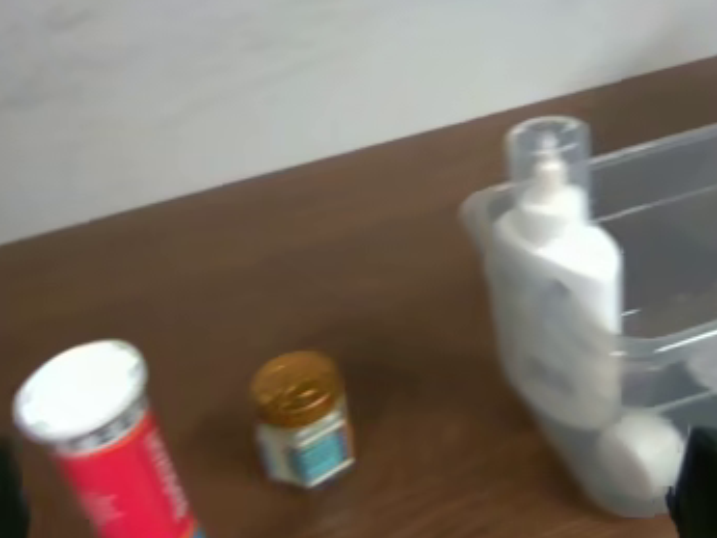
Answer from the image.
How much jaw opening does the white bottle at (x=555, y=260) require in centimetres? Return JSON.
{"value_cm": 5}
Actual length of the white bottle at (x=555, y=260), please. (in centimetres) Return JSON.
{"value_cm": 13}
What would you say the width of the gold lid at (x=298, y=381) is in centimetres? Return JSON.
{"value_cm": 4}
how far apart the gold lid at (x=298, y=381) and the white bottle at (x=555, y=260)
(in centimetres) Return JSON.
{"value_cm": 12}
